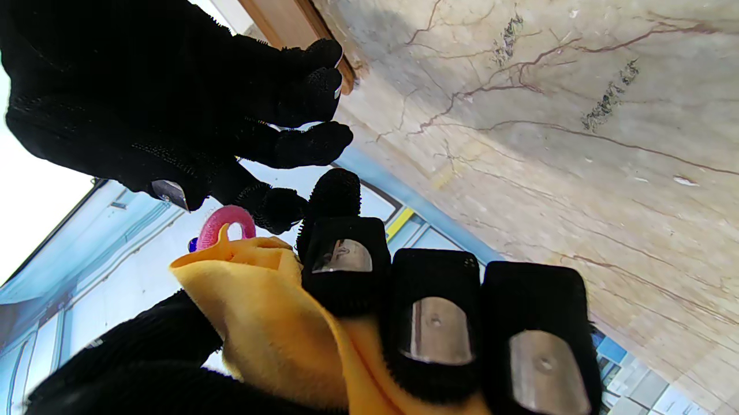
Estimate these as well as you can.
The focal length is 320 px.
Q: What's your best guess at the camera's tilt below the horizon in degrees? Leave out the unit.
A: 4
